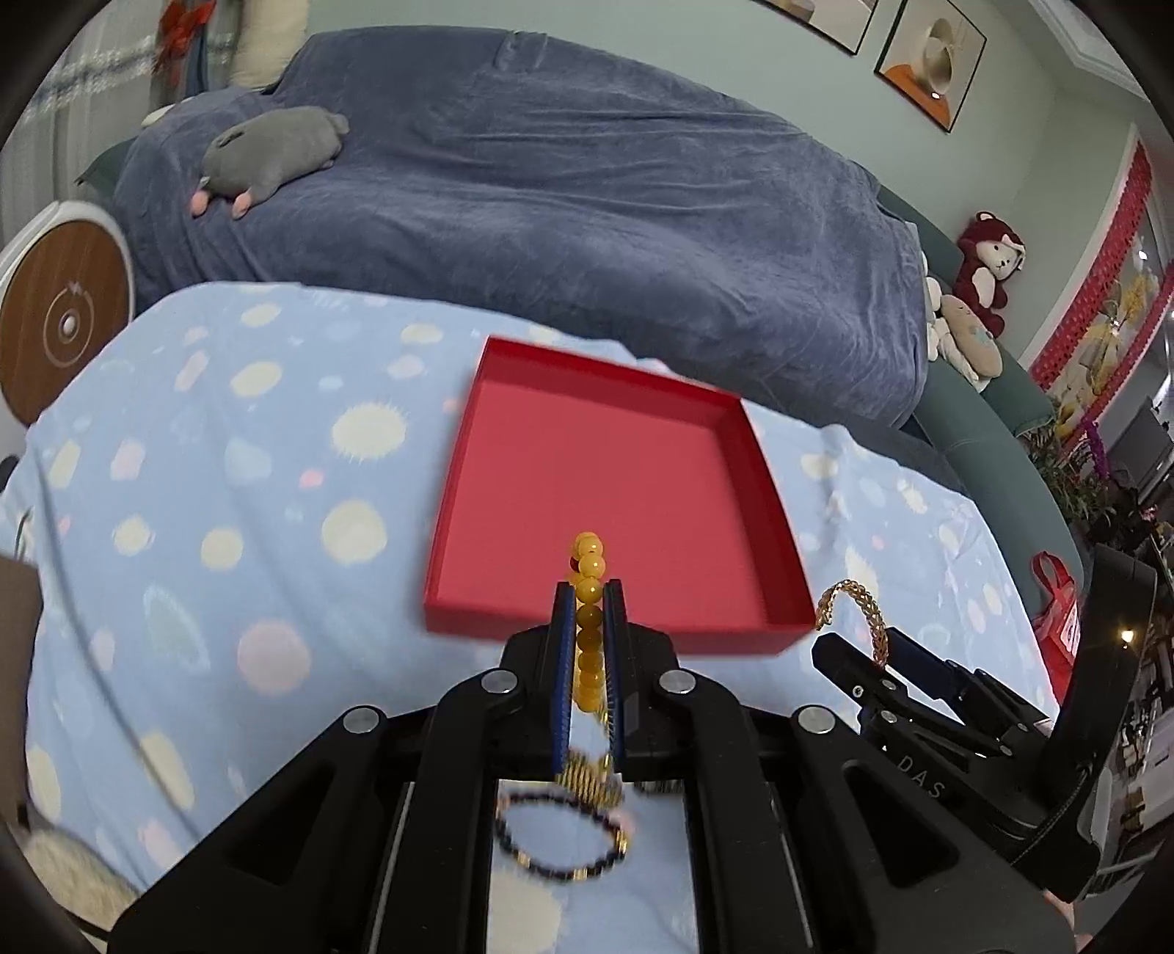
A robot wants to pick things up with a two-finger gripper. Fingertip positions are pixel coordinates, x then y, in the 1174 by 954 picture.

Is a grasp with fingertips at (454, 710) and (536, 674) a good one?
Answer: No

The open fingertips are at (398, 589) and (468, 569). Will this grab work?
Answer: Yes

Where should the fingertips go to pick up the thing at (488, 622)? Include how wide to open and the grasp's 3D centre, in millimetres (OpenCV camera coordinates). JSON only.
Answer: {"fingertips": [[404, 589], [463, 569]], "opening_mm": 37, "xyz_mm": [-87, 58, 241]}

